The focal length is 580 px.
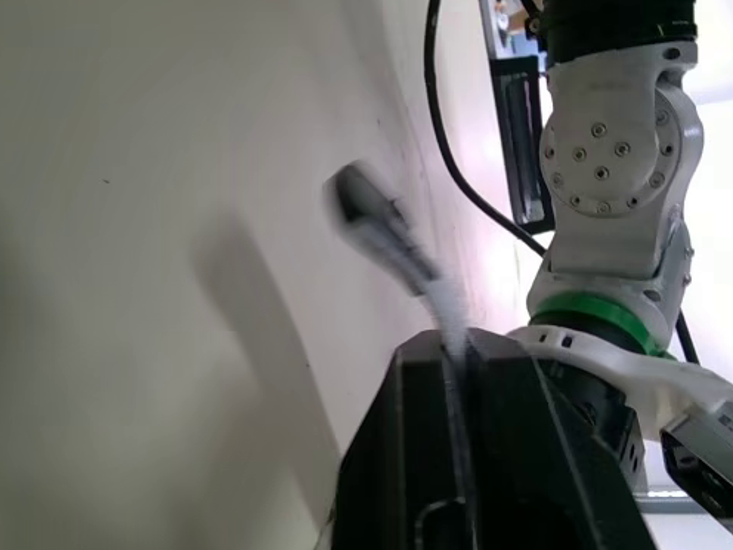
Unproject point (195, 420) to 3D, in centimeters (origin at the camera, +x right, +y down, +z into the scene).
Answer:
(-3.6, 3.1, 12.2)

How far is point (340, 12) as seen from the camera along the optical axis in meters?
0.235

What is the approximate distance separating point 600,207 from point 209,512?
175 mm

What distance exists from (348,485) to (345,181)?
0.041 meters

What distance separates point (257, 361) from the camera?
0.147 metres

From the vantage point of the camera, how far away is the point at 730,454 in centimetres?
15.4

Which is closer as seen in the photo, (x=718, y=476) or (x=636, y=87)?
(x=718, y=476)

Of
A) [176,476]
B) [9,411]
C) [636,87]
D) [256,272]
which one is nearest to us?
[9,411]

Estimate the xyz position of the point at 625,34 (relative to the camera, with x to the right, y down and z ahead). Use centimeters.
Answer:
(9.1, -8.5, 20.5)

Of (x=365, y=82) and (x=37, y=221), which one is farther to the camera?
(x=365, y=82)

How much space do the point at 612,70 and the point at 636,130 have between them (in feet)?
0.077

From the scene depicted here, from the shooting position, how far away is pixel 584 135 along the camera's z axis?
0.219m

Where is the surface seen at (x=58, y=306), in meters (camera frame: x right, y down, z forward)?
(-0.050, 0.005, 0.094)

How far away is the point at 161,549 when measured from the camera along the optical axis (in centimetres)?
10.8

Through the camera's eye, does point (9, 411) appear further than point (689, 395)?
No

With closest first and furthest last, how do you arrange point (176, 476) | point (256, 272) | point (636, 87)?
point (176, 476)
point (256, 272)
point (636, 87)

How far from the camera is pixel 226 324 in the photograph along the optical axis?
137 mm

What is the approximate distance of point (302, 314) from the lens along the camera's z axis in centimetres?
17.4

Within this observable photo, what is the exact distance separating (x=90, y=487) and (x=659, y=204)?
0.647 feet

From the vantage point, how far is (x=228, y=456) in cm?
13.1

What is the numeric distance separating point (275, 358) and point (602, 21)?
0.166 metres

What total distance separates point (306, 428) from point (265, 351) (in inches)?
1.23

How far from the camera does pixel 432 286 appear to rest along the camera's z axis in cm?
7.9
